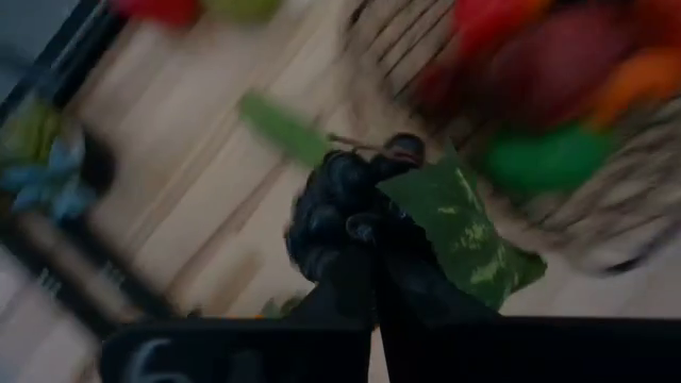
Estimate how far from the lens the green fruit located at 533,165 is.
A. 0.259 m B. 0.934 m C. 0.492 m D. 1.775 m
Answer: A.
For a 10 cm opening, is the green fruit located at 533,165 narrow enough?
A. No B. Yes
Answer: B.
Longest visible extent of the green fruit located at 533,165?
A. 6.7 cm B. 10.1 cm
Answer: B.
